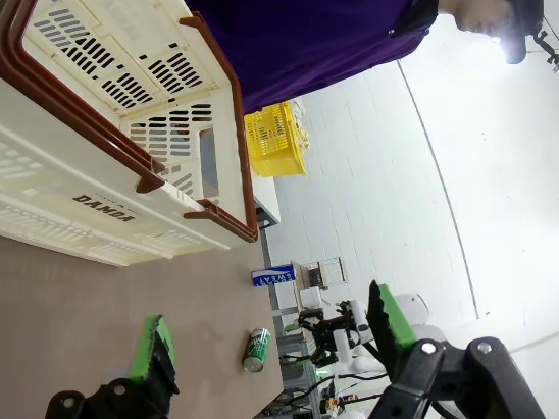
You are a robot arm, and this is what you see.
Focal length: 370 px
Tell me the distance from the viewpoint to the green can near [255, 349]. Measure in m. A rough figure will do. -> 0.85 meters
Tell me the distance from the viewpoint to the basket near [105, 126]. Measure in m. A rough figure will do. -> 0.18 meters
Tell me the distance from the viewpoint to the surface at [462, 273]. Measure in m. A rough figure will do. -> 3.56 meters
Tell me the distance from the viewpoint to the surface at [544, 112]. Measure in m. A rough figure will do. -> 3.45 meters
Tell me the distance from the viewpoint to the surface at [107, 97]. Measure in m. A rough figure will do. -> 0.49 meters
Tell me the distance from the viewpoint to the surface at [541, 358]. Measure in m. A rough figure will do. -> 2.98 meters
